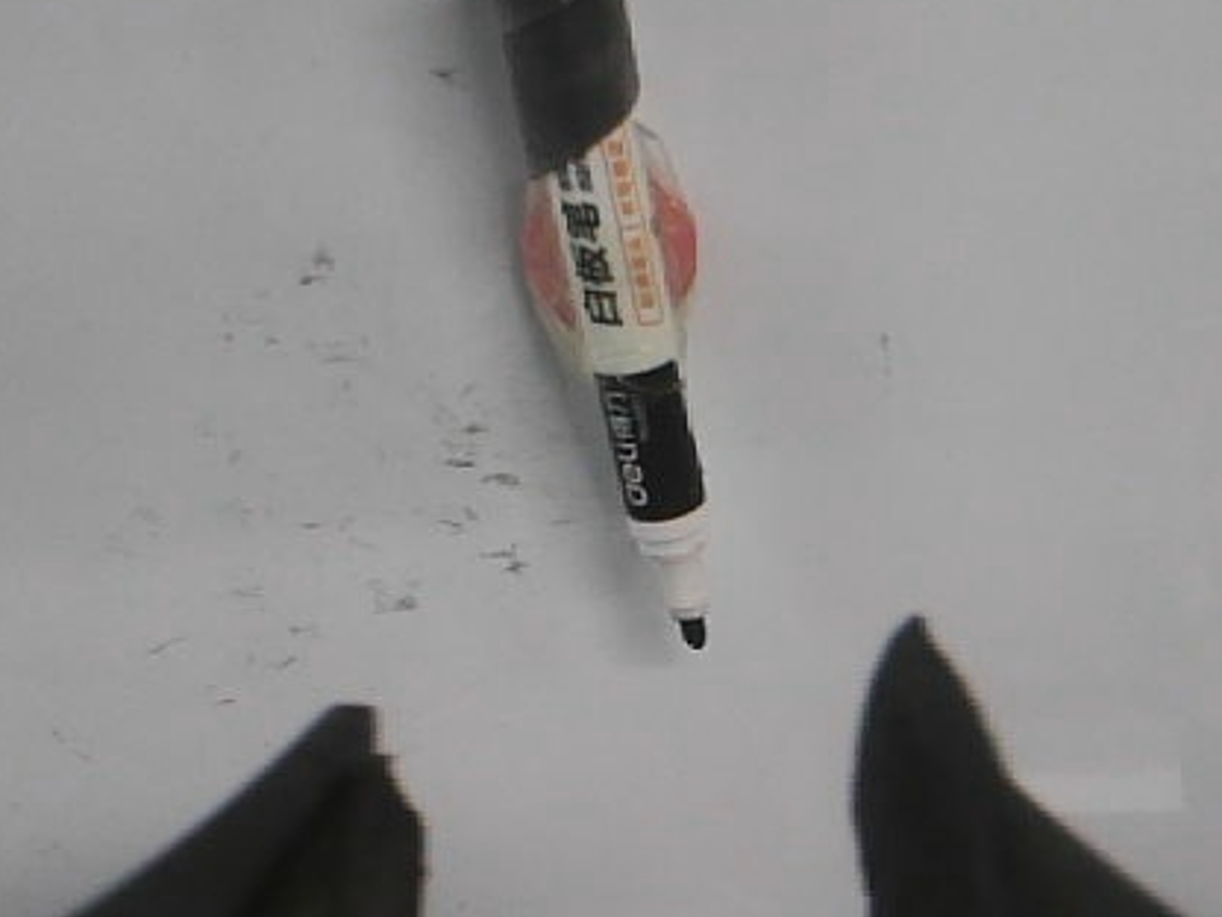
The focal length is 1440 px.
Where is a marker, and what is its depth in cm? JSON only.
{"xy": [612, 248], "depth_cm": 22.5}
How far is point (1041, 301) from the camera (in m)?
0.26
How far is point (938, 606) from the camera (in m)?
0.28
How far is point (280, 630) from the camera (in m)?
0.28
